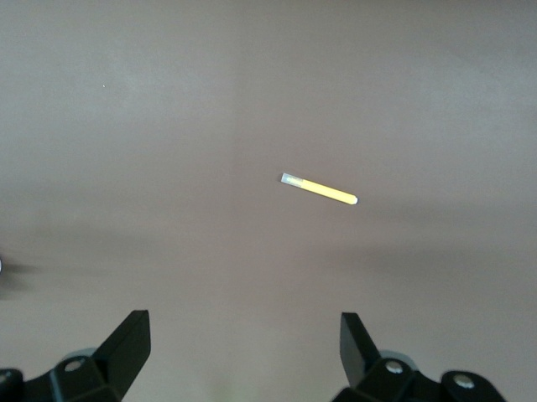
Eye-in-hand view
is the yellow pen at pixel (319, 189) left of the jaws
No
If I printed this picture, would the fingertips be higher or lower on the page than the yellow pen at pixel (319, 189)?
Lower
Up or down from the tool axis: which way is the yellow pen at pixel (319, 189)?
Up
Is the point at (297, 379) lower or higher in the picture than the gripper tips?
Lower
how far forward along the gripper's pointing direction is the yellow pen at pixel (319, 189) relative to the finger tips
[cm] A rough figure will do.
38 centimetres
